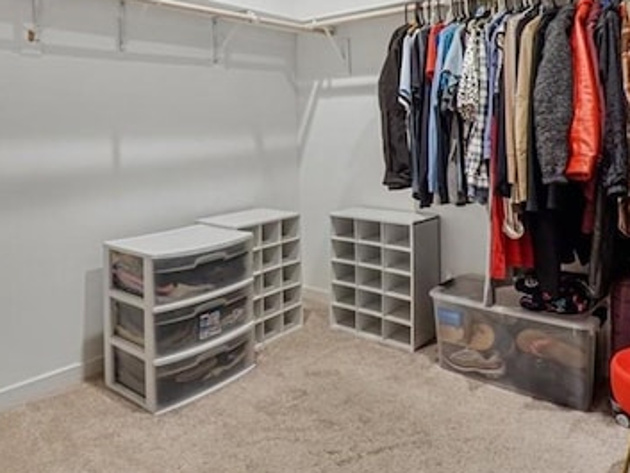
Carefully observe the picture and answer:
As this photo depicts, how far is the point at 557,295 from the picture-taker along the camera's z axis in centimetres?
247

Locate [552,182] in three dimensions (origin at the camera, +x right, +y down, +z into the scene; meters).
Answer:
(0.89, -0.21, 2.14)

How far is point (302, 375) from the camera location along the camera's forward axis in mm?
2709

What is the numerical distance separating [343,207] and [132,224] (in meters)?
1.41

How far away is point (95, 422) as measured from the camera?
2231 millimetres

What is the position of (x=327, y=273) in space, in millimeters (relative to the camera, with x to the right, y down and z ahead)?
(72, 243, 3724)

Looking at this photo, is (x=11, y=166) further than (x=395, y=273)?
No

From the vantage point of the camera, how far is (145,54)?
106 inches

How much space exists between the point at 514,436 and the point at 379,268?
1103 mm

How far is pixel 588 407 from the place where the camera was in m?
2.45

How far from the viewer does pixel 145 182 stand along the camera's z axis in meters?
2.76

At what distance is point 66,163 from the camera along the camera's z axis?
241cm

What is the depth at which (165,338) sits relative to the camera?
2.36 m

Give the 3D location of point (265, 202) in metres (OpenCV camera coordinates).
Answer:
(-0.33, -0.23, 3.51)

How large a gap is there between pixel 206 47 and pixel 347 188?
1.26m

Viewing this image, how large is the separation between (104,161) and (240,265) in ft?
2.75

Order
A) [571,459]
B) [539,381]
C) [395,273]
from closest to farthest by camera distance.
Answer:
1. [571,459]
2. [539,381]
3. [395,273]

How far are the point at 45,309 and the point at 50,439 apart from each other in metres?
0.59

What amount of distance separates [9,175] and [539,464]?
2336 mm

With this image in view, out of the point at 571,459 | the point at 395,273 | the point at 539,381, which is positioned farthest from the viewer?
the point at 395,273

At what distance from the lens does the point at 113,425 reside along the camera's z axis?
7.26 feet

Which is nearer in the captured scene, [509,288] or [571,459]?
[571,459]
